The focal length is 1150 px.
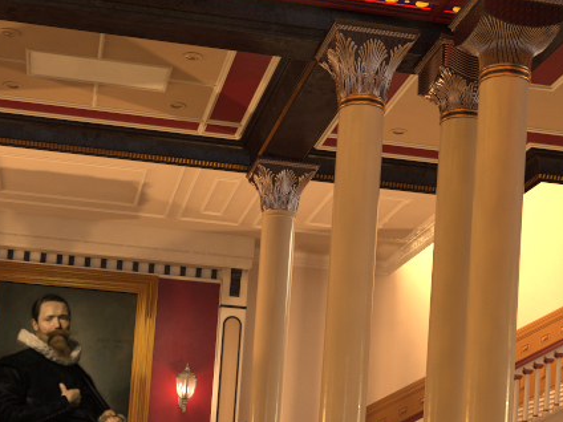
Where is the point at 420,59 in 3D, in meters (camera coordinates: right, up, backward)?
(1.09, 1.18, -9.71)

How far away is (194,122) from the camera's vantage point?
40.1 ft

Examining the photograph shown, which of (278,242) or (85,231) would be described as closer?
(278,242)

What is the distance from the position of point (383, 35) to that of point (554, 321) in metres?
10.0

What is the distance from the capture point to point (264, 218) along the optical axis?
12.2m

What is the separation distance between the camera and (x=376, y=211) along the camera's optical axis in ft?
29.6

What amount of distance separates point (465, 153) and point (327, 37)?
140 centimetres

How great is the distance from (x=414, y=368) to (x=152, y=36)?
30.3 ft

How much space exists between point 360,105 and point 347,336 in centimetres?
178

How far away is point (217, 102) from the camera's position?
38.3 ft

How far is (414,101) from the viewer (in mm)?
11405

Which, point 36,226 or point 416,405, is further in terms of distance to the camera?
point 416,405

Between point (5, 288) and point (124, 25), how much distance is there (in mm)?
7729

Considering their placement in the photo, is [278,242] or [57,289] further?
[57,289]

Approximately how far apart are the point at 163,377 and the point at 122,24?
794cm

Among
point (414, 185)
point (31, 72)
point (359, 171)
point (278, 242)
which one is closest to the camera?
point (359, 171)

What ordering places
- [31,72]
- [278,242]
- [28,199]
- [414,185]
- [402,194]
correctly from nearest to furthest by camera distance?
1. [31,72]
2. [278,242]
3. [414,185]
4. [402,194]
5. [28,199]

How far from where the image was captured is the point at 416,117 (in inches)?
464

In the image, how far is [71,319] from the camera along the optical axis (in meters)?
16.3

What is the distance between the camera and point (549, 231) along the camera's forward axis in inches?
726

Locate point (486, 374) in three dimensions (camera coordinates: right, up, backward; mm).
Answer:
(1432, -1120, -7927)

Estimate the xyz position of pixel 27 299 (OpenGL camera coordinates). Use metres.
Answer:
(-3.56, -1.23, -16.29)

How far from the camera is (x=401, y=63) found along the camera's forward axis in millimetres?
9831
